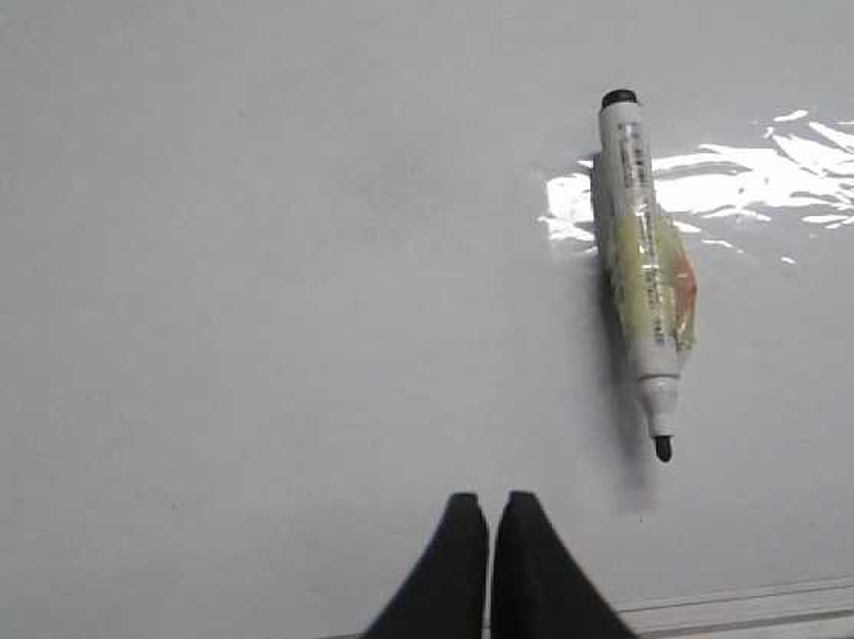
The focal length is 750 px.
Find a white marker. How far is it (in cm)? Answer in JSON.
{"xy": [644, 278], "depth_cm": 24.2}
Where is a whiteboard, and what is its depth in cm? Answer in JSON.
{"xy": [232, 302], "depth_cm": 27.2}
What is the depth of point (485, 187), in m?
0.283
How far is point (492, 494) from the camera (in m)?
0.248
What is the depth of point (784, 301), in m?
0.264
